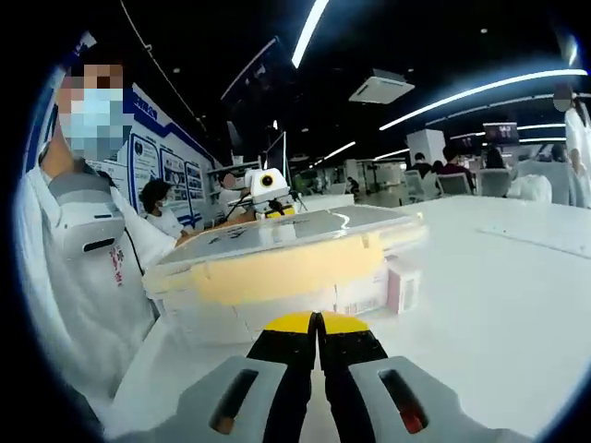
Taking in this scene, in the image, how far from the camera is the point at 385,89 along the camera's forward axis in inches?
109.28

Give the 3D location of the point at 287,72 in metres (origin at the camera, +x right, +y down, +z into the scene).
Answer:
(-0.104, -0.645, 0.635)

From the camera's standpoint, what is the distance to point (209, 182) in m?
4.606

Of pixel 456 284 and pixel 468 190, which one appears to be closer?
pixel 456 284

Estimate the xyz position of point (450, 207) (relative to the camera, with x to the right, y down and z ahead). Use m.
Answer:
(0.523, -0.068, 0.606)

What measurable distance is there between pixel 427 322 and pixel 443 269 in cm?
11.2

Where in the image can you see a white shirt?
[89,277]

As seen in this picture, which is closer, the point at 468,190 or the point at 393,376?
the point at 393,376

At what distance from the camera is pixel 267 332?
0.083 metres

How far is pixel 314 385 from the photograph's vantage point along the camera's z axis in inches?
3.83

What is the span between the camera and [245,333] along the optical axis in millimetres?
146

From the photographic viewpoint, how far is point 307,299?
0.150 metres

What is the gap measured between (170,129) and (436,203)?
11.573ft

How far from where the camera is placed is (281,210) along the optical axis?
398 mm

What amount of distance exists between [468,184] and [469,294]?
2300mm

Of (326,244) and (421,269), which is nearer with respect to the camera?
(326,244)

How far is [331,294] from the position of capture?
15.5 centimetres

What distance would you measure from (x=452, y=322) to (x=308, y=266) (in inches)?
5.42
